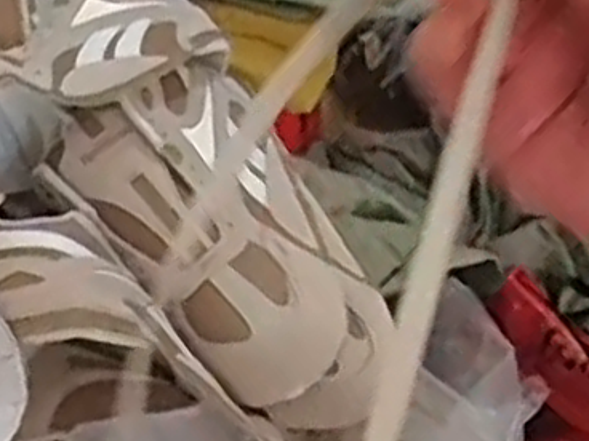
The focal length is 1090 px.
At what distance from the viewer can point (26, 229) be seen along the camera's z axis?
1.926ft

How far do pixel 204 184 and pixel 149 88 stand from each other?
0.240 ft

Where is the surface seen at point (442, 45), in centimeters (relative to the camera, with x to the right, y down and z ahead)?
(3.9, -4.6, 28.9)

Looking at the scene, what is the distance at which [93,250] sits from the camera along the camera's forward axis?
1.948 ft

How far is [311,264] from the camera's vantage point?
0.673 meters

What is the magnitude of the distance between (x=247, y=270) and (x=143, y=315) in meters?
0.080

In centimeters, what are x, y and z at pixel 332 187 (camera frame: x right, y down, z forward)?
(3.1, -2.8, 92.5)

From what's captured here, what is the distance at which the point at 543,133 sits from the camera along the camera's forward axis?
0.309m

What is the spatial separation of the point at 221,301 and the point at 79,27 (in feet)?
0.644

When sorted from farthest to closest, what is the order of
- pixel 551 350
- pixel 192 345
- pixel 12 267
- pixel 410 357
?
pixel 551 350 → pixel 192 345 → pixel 12 267 → pixel 410 357

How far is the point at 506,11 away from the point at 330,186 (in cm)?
63.6

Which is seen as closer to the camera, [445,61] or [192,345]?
[445,61]

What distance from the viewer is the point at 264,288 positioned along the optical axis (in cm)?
63.6

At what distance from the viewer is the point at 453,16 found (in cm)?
28.3

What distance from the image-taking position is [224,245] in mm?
644

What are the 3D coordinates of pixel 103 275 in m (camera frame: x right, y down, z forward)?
(-0.102, 0.030, 0.576)

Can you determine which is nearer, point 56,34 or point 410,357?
point 410,357

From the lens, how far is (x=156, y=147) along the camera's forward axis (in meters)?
0.662

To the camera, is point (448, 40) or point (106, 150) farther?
point (106, 150)

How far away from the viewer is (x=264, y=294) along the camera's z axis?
2.075 feet

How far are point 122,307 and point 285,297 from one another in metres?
0.107

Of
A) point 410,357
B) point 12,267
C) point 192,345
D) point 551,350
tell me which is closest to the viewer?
point 410,357

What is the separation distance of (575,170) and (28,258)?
0.340 metres
